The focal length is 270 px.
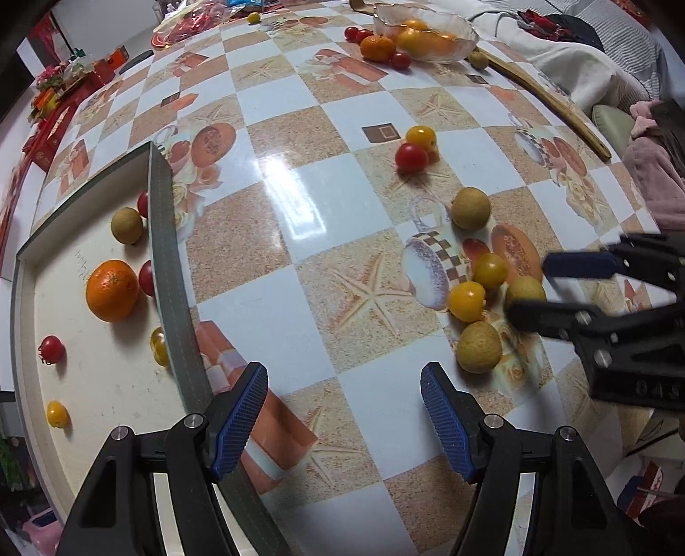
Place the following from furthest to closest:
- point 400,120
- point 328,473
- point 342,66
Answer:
point 342,66 → point 400,120 → point 328,473

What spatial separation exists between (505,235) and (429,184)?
6.3cm

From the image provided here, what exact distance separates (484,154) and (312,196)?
14.3 centimetres

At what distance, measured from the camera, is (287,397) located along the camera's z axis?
133 mm

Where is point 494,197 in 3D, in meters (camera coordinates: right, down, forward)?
(0.109, -0.060, 0.171)

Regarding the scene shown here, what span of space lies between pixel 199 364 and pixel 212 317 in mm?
28

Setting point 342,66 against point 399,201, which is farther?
point 342,66

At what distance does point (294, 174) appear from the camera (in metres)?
0.174

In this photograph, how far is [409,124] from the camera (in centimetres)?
19.2

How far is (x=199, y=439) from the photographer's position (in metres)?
0.064

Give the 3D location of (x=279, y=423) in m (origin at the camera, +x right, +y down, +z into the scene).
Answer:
(-0.034, 0.077, 0.128)

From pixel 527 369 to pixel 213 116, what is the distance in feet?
1.044

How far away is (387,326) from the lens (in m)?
0.144

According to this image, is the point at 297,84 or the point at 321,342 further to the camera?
the point at 297,84

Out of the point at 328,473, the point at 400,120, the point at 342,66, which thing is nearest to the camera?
the point at 328,473

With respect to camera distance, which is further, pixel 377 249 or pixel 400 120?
pixel 400 120

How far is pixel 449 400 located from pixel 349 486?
3.32 inches

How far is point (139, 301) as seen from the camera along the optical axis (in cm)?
14.3

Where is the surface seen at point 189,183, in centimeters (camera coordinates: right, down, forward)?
(-11.6, -7.4, 17.6)

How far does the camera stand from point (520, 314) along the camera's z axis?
0.124m

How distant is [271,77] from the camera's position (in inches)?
8.53

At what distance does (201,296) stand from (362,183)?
0.124m

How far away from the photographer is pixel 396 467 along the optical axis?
4.73 inches
